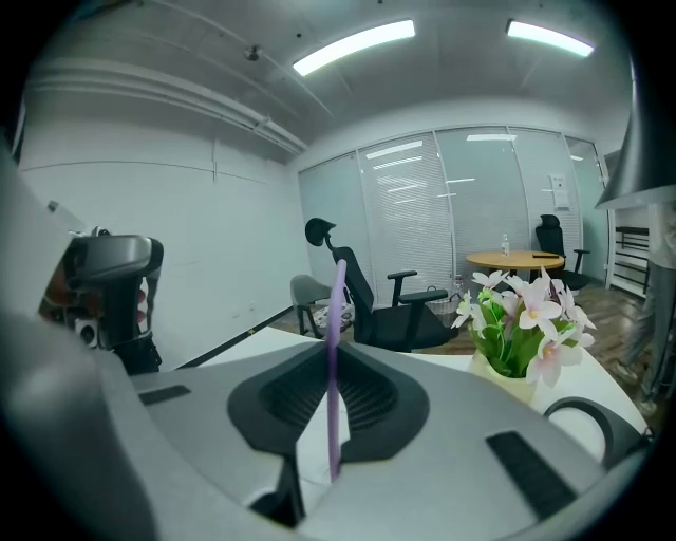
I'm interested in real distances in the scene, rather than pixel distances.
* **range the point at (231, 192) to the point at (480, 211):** 3.1 m
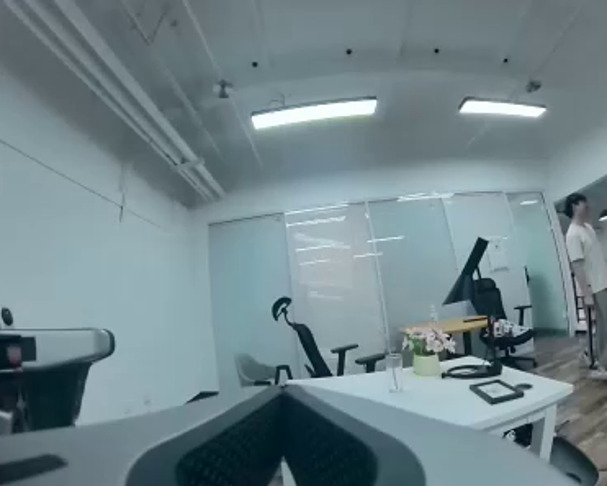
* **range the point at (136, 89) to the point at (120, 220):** 1.1 m
